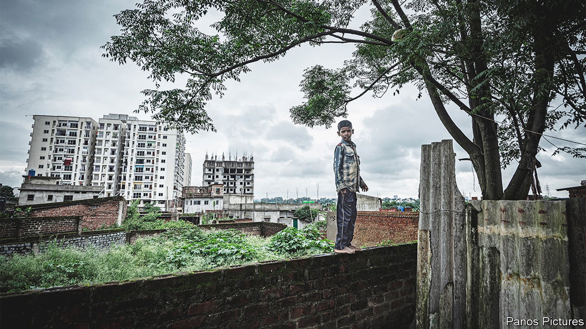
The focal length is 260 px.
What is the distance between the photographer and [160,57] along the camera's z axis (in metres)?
6.13

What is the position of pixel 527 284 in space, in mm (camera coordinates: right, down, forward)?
(2339, 1193, 2594)

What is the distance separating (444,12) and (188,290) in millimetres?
6375

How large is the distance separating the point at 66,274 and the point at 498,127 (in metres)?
10.8

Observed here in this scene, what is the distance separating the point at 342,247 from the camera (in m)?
3.39

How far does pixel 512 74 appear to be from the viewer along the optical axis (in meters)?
4.44

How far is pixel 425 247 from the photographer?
11.1 ft

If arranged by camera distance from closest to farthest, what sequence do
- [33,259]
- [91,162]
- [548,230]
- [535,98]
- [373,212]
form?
1. [548,230]
2. [535,98]
3. [33,259]
4. [373,212]
5. [91,162]

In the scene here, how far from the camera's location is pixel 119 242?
12766 millimetres

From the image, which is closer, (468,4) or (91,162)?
(468,4)

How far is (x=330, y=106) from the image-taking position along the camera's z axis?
7.52m

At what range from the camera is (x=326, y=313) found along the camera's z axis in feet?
9.89

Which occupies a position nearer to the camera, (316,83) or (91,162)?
(316,83)

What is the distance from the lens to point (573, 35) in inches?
175

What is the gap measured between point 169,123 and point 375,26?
267 inches

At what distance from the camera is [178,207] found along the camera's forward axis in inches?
1727

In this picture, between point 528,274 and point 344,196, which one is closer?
point 528,274

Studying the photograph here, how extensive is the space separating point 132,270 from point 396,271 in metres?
5.35

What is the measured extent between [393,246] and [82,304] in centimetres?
352

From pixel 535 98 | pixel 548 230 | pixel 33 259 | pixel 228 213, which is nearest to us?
pixel 548 230

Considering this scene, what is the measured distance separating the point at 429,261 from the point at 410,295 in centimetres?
84

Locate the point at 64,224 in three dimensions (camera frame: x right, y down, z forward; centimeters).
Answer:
(-1086, 287, 1237)

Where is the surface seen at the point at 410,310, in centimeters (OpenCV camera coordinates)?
(170, 212, 377)
